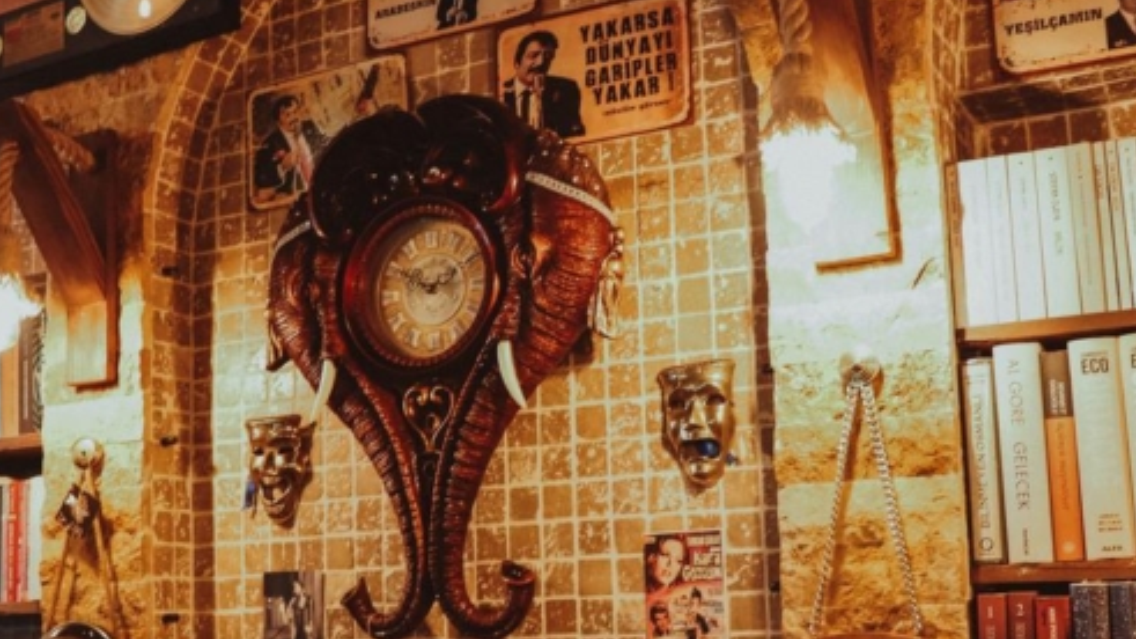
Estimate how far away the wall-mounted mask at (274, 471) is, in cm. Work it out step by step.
Edge pixels: (279, 414), (277, 528)
Actual size ≈ 24.1 cm
Size in pixels = √((279 - 277)² + (528 - 414)²) = 114 px
Focal length ≈ 1420 px
Depth = focal length · actual size / size in pixels = 1420 · 24.1 / 114 = 300.2 cm
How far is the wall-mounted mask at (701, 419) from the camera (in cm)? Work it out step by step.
Edge pixels: (695, 362), (700, 492)
Actual size ≈ 23.9 cm
Size in pixels = √((700 - 695)² + (492 - 362)²) = 130 px
Depth = focal length · actual size / size in pixels = 1420 · 23.9 / 130 = 261.1 cm
